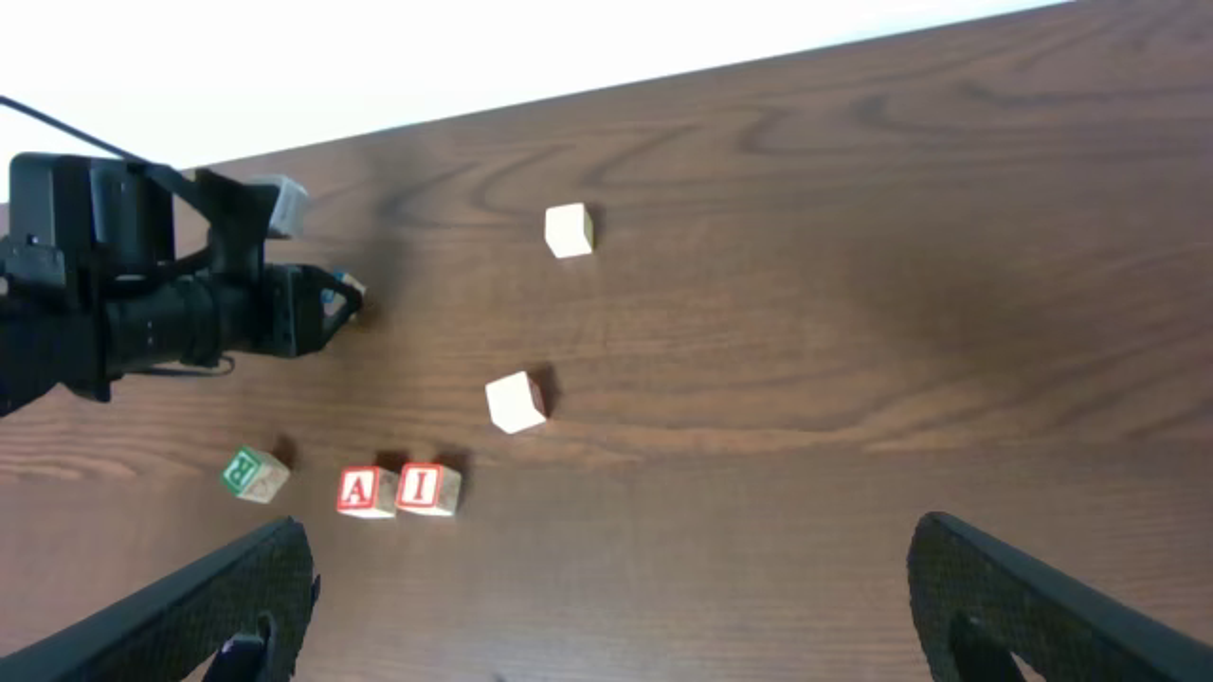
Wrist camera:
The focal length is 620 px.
Q1. Is the block at (368, 482) more than 0.054 m wide? Return a boolean.
A1. False

Q2. Is the 0.06 m opening of the gripper wide enough for the cube at (516, 400)? Return a boolean.
A2. True

Q3. How must the cube at (516, 400) translate in the camera frame (left/right, up/down, forward/back) to arrive where the block at (368, 482) is? [meters] Count right and down and forward as positive.
A3. -0.105, 0.058, 0.004

